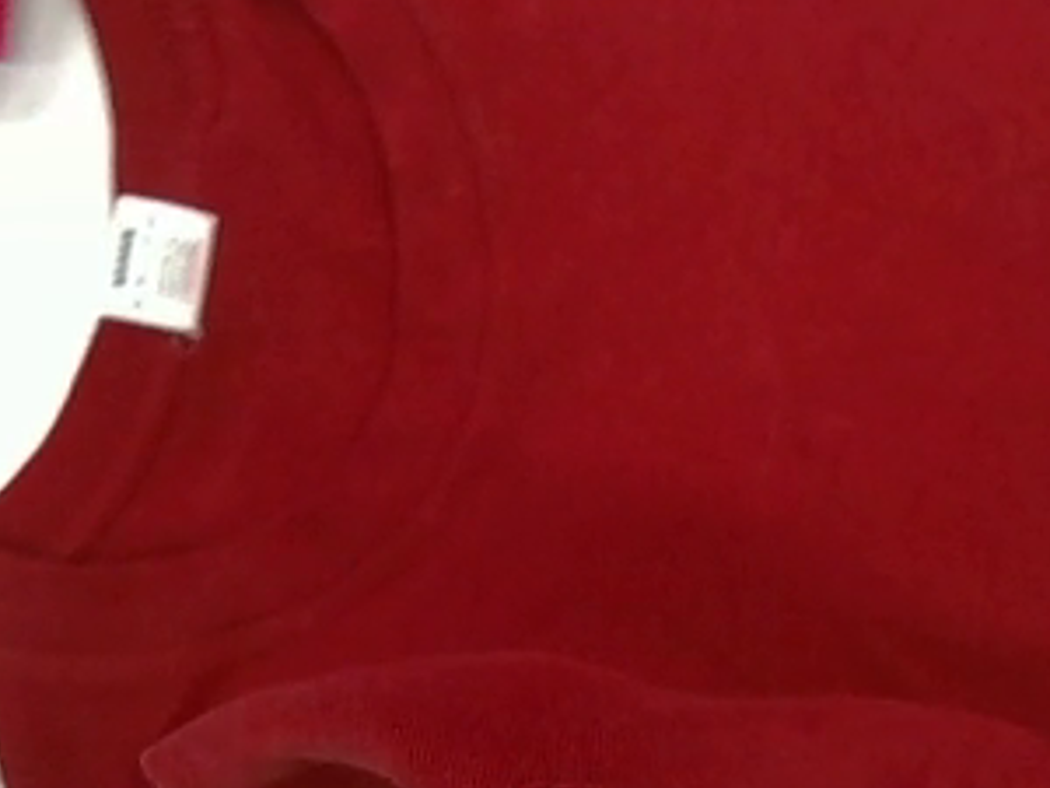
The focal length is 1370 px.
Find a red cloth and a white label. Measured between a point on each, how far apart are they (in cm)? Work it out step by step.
Red cloth: pixel (922, 379), depth ≈ 29.4 cm
White label: pixel (162, 243), depth ≈ 28.9 cm
Difference across the image ≈ 16.5 cm
Depth difference = 29.4 − 28.9 = 0.5 cm
Straight-line distance = √(difference across the image² + depth difference²) = √(16.5² + 0.5²) = 16.5 cm
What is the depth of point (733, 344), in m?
0.295
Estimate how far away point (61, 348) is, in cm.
30.4
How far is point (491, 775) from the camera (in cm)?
14.2
